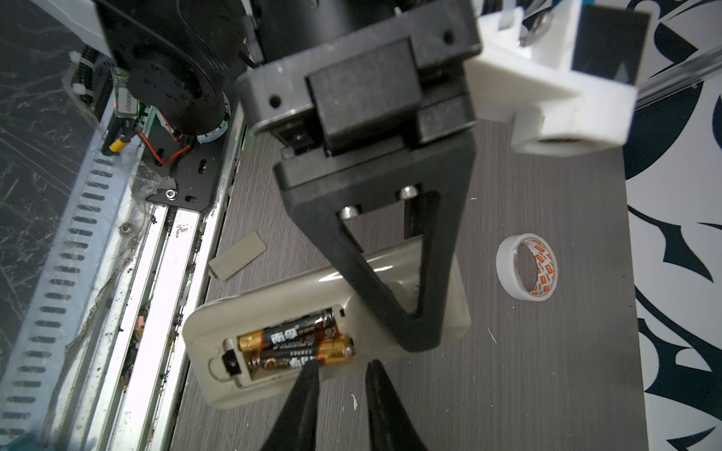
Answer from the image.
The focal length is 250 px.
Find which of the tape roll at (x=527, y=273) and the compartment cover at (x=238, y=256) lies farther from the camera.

The tape roll

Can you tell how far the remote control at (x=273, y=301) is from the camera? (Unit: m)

0.115m

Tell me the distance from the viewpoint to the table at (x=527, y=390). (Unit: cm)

36.3cm

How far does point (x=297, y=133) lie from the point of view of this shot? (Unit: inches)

3.1in

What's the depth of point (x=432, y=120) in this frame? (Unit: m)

0.077m

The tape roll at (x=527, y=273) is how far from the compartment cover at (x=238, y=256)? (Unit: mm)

421mm

